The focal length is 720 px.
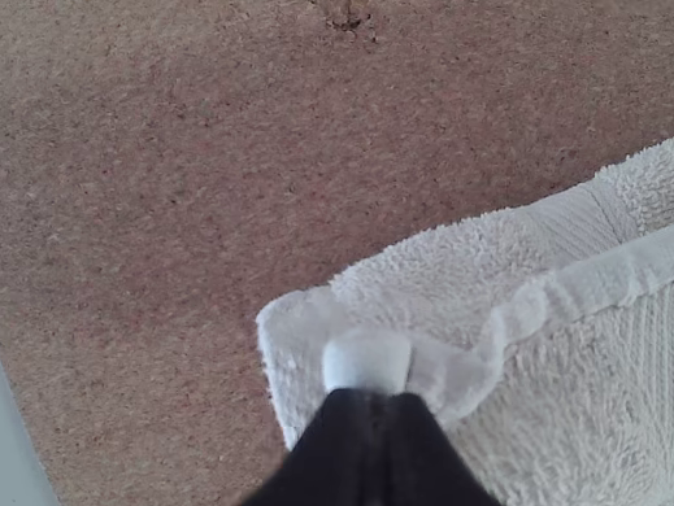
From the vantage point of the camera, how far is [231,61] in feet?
0.57

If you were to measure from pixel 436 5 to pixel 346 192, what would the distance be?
55 millimetres

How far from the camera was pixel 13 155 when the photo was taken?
17.3 centimetres

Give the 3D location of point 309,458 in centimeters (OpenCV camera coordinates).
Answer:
(-0.3, 2.2, 7.3)

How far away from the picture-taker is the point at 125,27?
0.17 meters

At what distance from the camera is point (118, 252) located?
177 millimetres

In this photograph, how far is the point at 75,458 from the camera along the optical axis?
0.18 metres

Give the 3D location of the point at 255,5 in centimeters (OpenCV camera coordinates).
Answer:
(-2.2, -6.3, 17.3)

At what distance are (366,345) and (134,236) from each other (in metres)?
0.09

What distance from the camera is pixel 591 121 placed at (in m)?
0.18

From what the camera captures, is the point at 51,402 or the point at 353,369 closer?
the point at 353,369

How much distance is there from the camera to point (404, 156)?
0.18m

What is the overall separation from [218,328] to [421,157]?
0.220 feet

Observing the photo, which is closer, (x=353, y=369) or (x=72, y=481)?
(x=353, y=369)

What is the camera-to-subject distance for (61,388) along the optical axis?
0.585 feet

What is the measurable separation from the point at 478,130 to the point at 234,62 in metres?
0.07

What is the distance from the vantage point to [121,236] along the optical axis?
0.578ft

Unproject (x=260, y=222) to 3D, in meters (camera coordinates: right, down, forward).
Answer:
(-0.019, -0.008, 0.178)

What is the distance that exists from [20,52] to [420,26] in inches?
4.31

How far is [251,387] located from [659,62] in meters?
0.14
